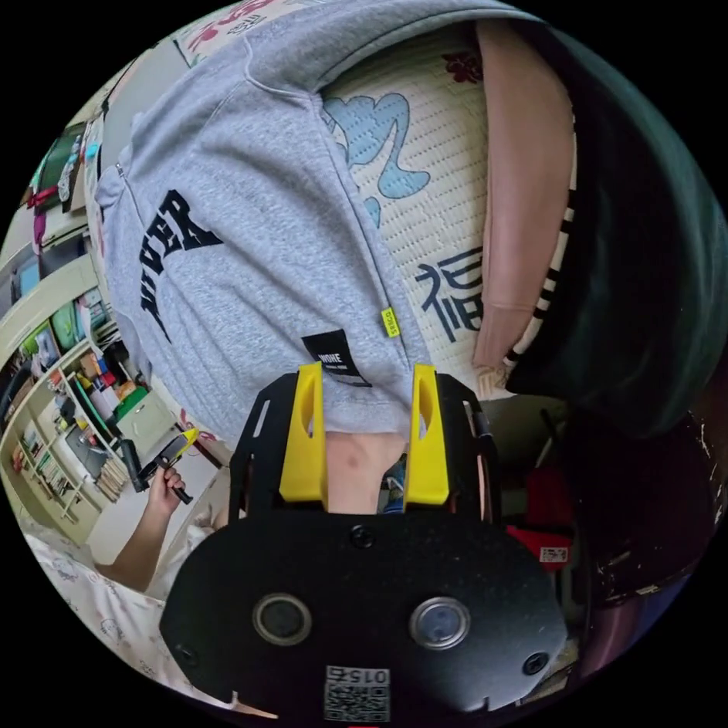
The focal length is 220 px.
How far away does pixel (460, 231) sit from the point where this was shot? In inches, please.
6.5 inches
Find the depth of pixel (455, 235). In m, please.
0.170 metres
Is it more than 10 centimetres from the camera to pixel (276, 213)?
yes
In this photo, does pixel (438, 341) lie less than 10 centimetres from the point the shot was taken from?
no
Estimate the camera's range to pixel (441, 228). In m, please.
0.169 metres
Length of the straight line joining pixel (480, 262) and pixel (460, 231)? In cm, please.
3.6 centimetres
